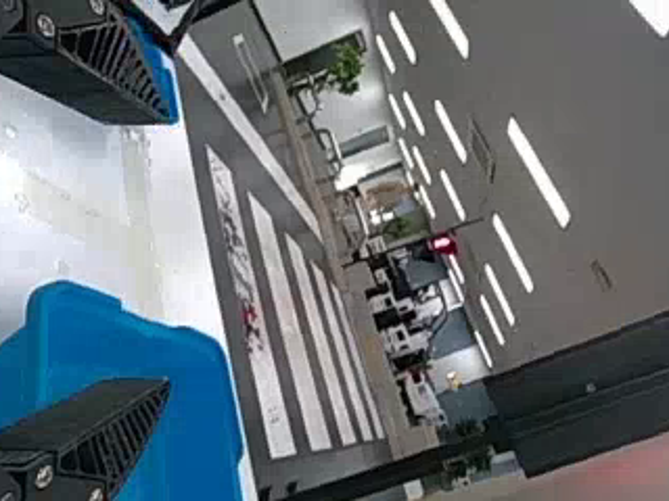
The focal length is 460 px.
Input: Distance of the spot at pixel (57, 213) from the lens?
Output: 43.1 centimetres
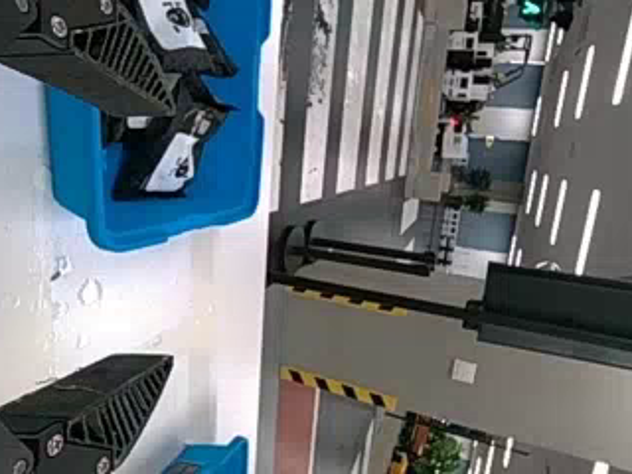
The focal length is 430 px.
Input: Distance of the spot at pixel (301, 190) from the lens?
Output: 278.6 centimetres
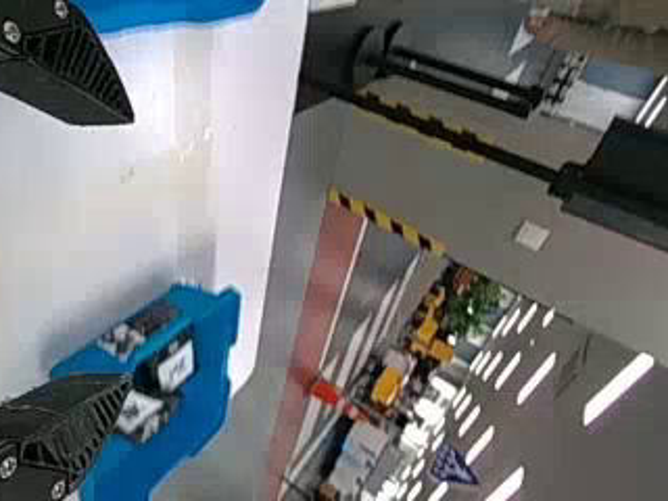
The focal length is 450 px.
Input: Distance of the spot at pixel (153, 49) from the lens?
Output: 35.7 centimetres
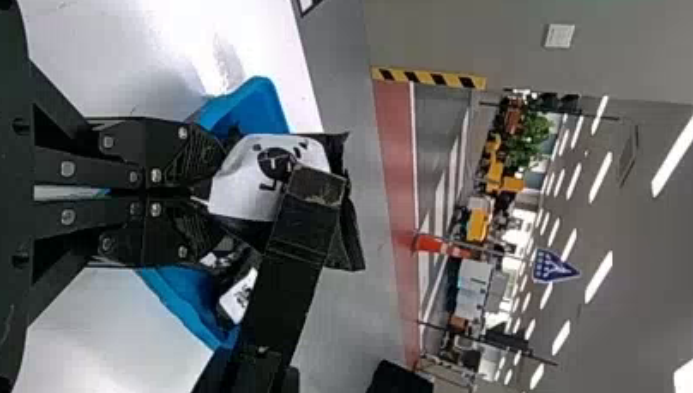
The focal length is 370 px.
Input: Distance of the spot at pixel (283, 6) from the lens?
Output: 52.1 centimetres
